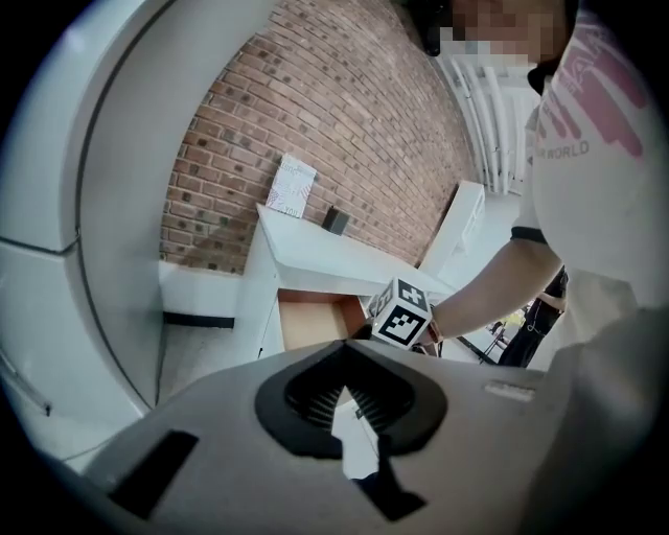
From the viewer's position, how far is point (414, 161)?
104.0 cm

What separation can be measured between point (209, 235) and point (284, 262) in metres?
0.647

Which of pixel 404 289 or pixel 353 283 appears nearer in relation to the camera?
pixel 404 289

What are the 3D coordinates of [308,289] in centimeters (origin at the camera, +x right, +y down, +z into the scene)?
(-6.9, 5.2, 35.1)

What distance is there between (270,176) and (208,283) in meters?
0.597

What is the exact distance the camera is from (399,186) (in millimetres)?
1087

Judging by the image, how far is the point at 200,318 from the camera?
0.675m

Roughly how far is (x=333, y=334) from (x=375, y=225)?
88.5 cm

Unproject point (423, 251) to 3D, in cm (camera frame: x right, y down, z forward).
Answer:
(101.4, -19.1, 178.3)

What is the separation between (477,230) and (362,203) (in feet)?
6.548

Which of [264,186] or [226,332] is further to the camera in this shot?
[226,332]

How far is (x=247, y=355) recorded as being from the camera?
460mm

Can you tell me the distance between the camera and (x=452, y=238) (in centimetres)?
150.3

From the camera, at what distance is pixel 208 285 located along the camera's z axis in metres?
0.654

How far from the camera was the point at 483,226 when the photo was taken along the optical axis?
199.9 centimetres

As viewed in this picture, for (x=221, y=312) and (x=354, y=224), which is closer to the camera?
(x=221, y=312)

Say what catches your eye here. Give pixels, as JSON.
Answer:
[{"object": "white worktop", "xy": [336, 261]}]

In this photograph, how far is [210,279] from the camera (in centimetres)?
65.1
